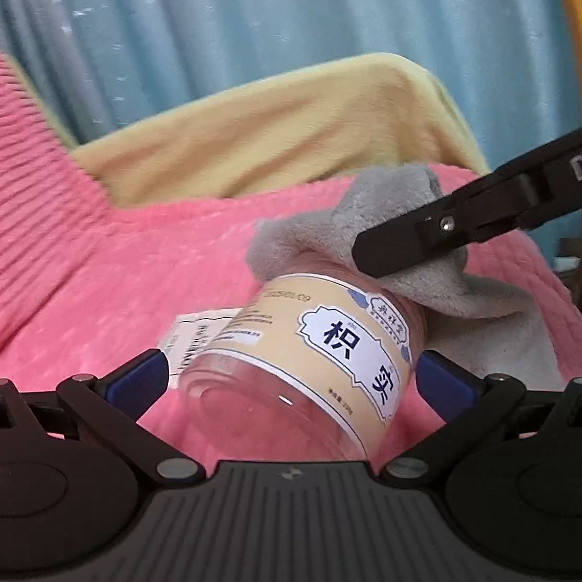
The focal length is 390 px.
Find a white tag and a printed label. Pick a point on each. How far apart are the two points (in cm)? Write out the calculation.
White tag: pixel (192, 331), depth ≈ 28.2 cm
Printed label: pixel (335, 340), depth ≈ 12.8 cm
Offset across the image ≈ 9.4 cm
Depth offset = 28.2 - 12.8 = 15.4 cm
Distance = √(offset across the image² + depth offset²) = √(9.4² + 15.4²) = 18.0 cm
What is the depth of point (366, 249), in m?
0.144
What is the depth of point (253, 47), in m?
0.603
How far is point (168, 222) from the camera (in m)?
0.542
